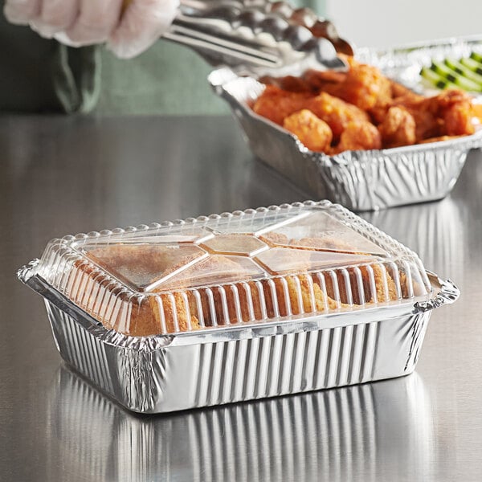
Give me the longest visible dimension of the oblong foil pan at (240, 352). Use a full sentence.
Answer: End to end, the oblong foil pan at (240, 352) spans about 211 millimeters.
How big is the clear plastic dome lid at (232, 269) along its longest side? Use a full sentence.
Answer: Lengthwise, the clear plastic dome lid at (232, 269) comes in at around 225 millimeters.
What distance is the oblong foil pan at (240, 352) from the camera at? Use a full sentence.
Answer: From where the picture was taken, the oblong foil pan at (240, 352) is about 949 millimeters away.
